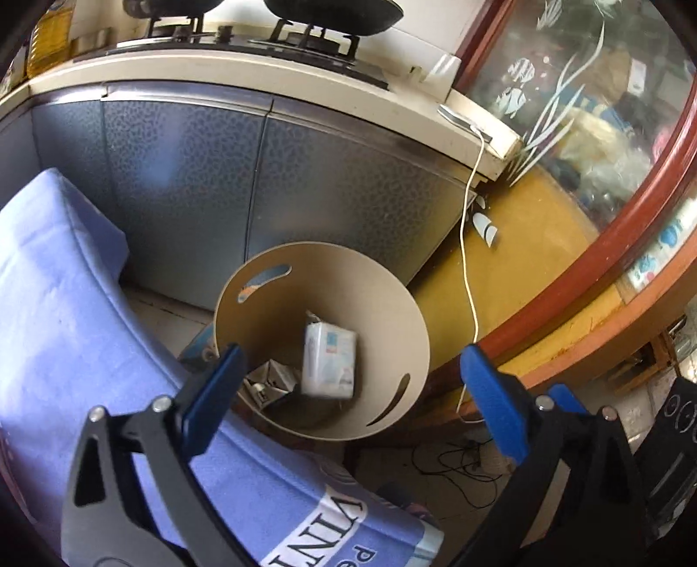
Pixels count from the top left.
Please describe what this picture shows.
A two-fingered gripper is held above a round container with a few items inside, in a kitchen with a stove on the counter and a large piece of printed fabric in the foreground.
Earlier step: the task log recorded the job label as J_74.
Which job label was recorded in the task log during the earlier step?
J_74
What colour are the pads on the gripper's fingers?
Blue
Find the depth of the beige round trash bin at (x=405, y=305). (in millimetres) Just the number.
304
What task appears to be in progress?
Placing items in a bin
